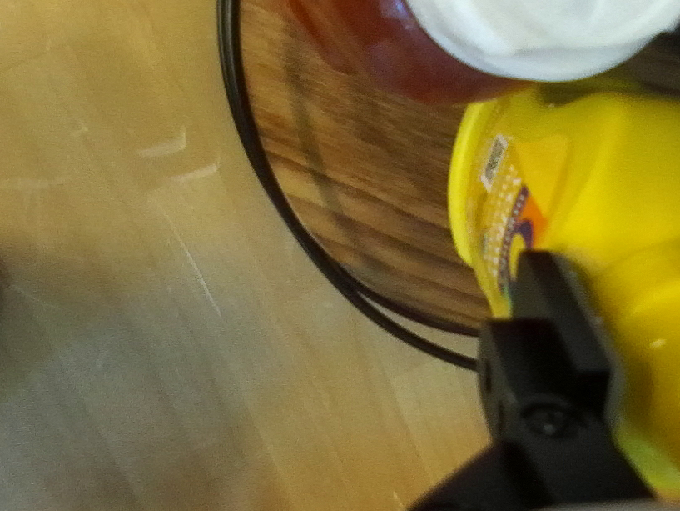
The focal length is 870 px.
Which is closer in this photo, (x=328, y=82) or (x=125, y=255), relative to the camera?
(x=328, y=82)

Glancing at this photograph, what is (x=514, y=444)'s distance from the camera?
12.2 centimetres

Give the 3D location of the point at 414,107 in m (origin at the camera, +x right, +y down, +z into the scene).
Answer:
(0.025, -0.050, 0.300)

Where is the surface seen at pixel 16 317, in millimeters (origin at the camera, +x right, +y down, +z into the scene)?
(-120, 23, 322)

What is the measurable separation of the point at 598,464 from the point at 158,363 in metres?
0.247

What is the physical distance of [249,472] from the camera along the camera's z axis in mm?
355

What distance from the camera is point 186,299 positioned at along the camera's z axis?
13.04 inches

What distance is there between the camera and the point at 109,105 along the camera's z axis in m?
0.308

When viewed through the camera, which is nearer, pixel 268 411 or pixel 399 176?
pixel 399 176

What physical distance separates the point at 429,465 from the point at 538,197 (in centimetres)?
20.8

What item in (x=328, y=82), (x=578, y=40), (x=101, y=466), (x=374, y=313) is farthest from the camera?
(x=101, y=466)

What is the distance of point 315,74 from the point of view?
292 mm

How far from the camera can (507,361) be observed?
146 mm

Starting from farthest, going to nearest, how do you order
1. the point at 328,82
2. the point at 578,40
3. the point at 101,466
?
the point at 101,466 > the point at 328,82 > the point at 578,40

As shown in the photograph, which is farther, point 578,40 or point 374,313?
point 374,313

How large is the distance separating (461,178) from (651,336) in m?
0.102

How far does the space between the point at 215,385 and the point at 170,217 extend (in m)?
0.070

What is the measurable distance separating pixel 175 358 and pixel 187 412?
2.4 centimetres

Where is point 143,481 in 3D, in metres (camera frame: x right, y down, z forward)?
(-0.079, 0.091, 0.348)

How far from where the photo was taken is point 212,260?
32.9cm

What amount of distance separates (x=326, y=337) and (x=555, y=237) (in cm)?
18.0

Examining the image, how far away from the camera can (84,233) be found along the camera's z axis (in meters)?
0.318

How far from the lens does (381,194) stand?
0.307 m
